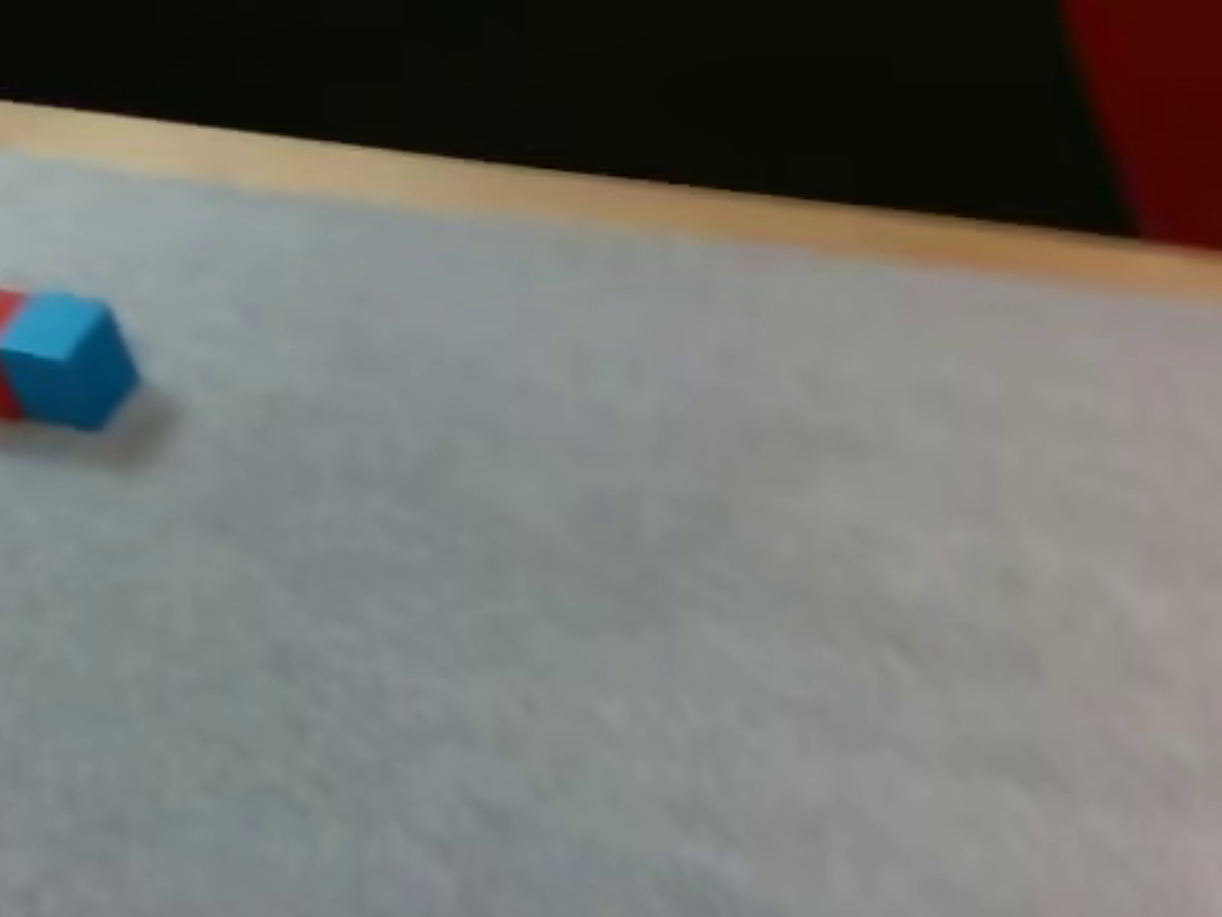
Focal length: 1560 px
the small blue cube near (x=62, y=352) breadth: 5.2 centimeters
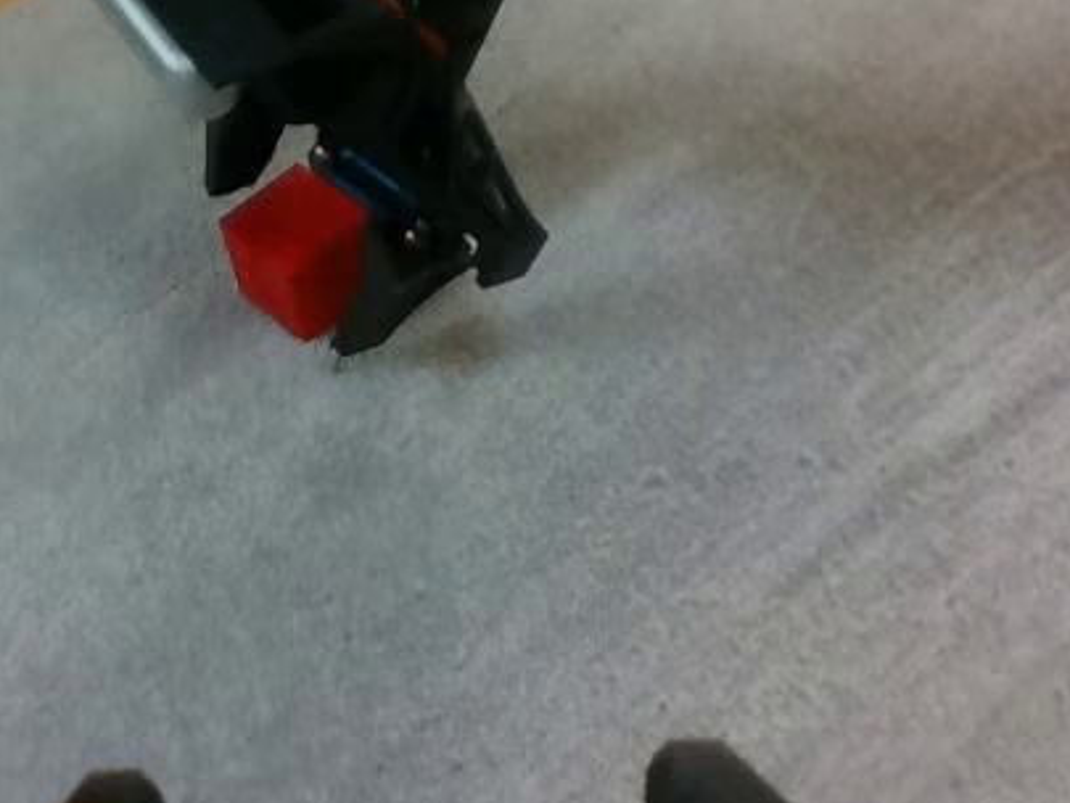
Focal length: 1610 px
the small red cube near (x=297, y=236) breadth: 5.0 centimeters
